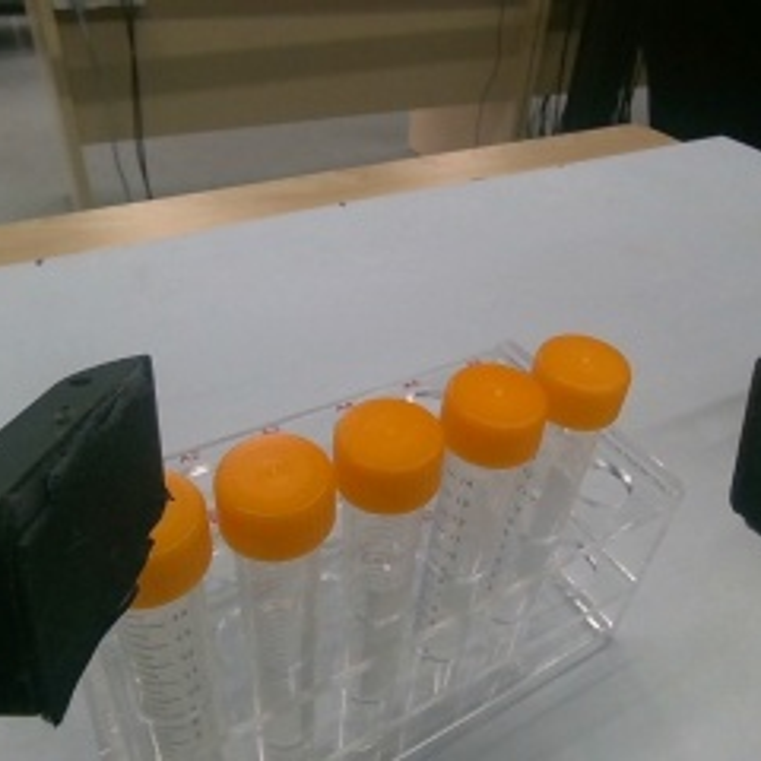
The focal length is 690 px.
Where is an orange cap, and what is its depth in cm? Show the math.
Pixel: (391, 455)
Edge pixels: (390, 397), (390, 512)
Apparent size = 512 - 397 = 115 px
Actual size ≈ 2.2 cm
Depth = focal length * actual size / apparent size = 690 * 2.2 / 115 = 13.2 cm
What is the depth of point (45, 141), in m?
2.46
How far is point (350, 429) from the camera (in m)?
0.13
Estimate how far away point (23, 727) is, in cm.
19.9
